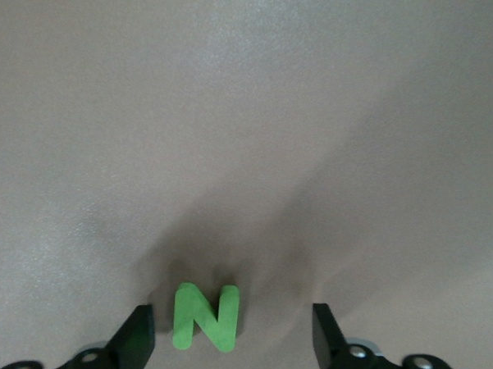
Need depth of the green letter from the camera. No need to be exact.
Somewhere near 142 millimeters.
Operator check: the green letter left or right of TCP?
Should be left.
